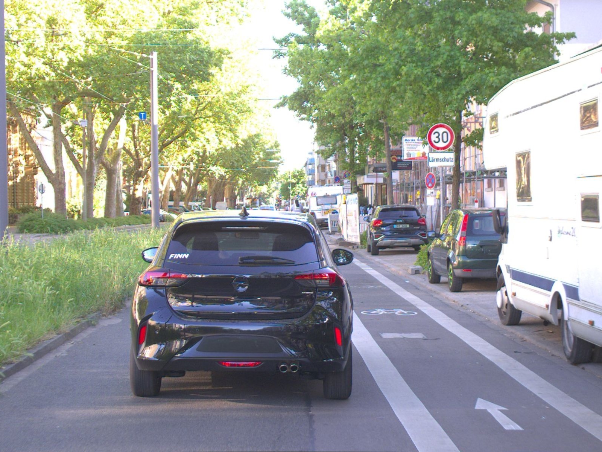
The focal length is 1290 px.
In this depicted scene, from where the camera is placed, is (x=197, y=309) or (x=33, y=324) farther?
(x=33, y=324)

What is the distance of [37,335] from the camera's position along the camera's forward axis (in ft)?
42.2

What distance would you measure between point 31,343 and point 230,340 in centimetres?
362

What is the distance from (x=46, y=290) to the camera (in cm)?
1508

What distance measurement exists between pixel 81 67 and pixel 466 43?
4988 centimetres

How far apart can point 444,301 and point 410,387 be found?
10.2m

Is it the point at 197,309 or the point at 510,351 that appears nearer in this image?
the point at 197,309

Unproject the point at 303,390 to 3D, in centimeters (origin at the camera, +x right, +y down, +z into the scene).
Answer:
(2, 115, 912)

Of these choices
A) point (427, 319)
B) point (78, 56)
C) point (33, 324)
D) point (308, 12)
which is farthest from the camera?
point (78, 56)

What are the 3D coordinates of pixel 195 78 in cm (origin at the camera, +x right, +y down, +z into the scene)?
(-643, -890, 7803)

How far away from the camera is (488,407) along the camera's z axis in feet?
34.2

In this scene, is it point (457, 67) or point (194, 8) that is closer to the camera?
point (457, 67)

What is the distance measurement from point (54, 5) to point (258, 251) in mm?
64350

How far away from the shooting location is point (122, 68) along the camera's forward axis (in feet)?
253

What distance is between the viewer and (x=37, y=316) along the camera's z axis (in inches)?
558

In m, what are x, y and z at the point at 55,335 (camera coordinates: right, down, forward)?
(-2.55, 1.12, 13.37)

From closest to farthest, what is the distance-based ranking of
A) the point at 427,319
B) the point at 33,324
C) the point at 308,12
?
the point at 33,324 < the point at 427,319 < the point at 308,12

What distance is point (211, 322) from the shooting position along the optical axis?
29.6 feet

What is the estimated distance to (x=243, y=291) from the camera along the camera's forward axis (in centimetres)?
891

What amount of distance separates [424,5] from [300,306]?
65.6ft

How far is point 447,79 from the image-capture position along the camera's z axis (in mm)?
27543

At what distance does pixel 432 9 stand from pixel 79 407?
65.5 ft

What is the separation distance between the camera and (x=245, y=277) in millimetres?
9134
